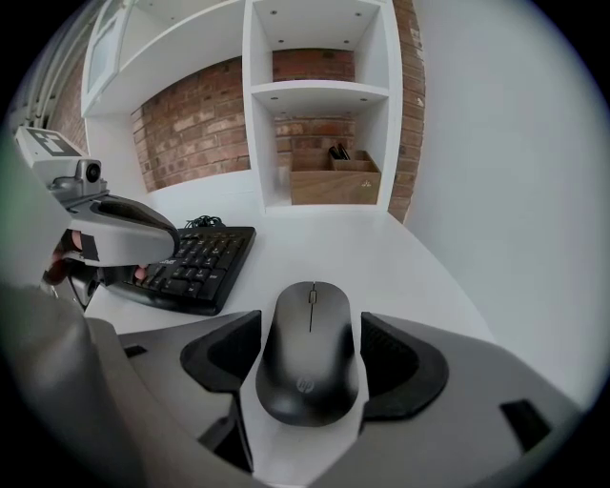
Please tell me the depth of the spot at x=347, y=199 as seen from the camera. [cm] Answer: 30.1 cm.
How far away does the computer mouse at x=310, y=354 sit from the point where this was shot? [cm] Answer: 6.8 cm.
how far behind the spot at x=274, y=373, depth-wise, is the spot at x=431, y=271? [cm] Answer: 9.0 cm.
